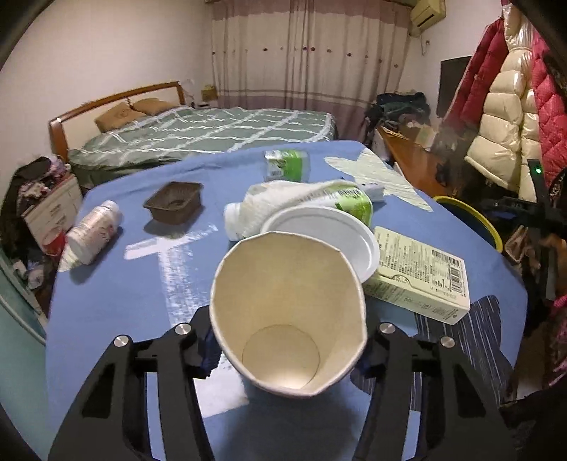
(1) How much depth separates the paper cup at pixel (288, 320) from the green-and-white can at pixel (287, 164)?
A) 9.2 cm
B) 18.6 cm
Solution: B)
(2) So how far away from us is pixel (400, 146) in this picture?
A) 132.2 cm
B) 68.7 cm
Solution: A)
(3) Measure how far the green-labelled bottle at pixel (354, 204) and the white bowl at pixel (330, 231) are from each other.
A) 8.4 cm
B) 3.9 cm
C) 5.7 cm
Solution: B)
(4) Give me the range from the camera to the green-labelled bottle at pixel (354, 204).
A) 9.7 cm
B) 20.2 cm
C) 41.8 cm
Solution: B)
(5) I'd like the distance from the camera to the white bowl at pixel (330, 231).
A) 35.5 cm
B) 19.2 cm
C) 65.7 cm
Solution: B)
(6) I want to know how far the carton at pixel (421, 272) is from the camera.
A) 26.8 cm
B) 16.6 cm
Solution: B)
